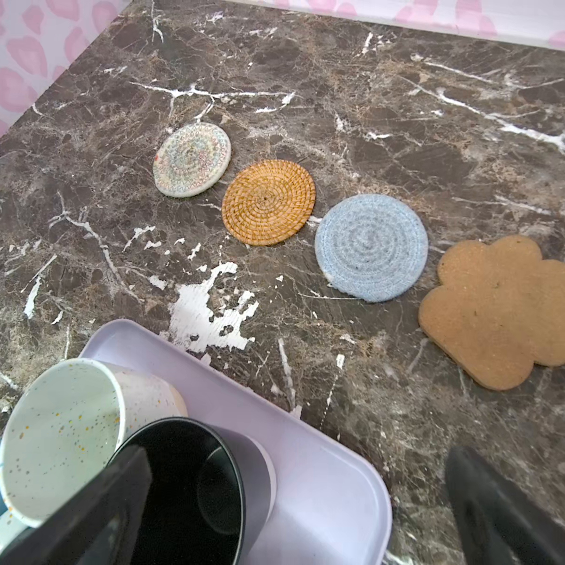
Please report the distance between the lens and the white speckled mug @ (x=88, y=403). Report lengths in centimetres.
Approximately 24.5 centimetres

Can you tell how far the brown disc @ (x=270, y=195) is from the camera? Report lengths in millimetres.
Approximately 352 millimetres

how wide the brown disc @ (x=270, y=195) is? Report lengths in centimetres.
Approximately 10.5 centimetres

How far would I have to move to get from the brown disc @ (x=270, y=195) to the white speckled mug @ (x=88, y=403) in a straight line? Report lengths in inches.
Approximately 9.7 inches

